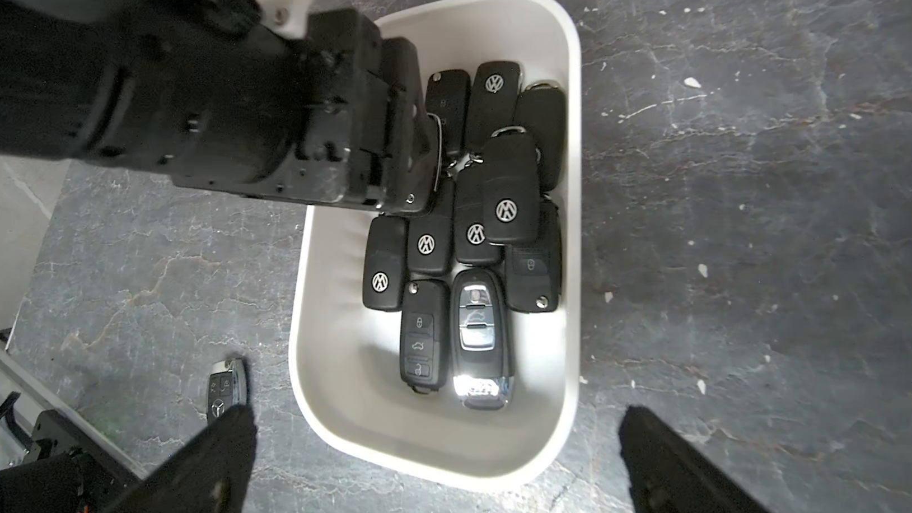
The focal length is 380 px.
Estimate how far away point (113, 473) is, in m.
0.344
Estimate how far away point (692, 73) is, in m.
0.230
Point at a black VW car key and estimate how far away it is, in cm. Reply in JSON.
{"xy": [476, 252], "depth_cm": 24.2}
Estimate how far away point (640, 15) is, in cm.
25.0
